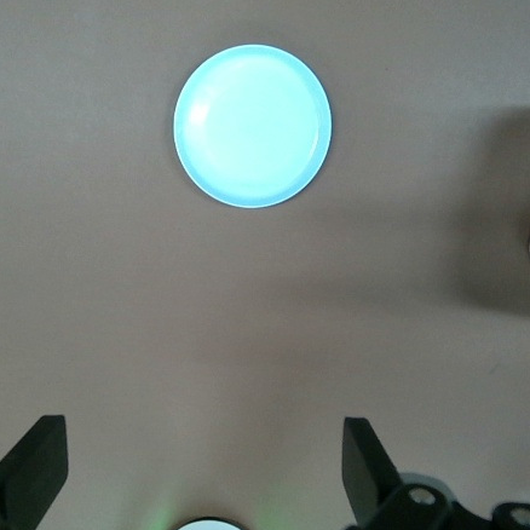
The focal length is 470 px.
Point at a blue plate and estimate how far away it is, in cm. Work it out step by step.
Pixel: (252, 119)
Opposite edges: (252, 45), (252, 207)
Apparent span = 207 - 45 = 162 px
Real span ≈ 18.5 cm
Depth = focal length * real span / apparent span = 470 * 18.5 / 162 = 53.7 cm
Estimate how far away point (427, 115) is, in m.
0.559
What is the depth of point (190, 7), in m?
0.537
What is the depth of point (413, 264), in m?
0.605
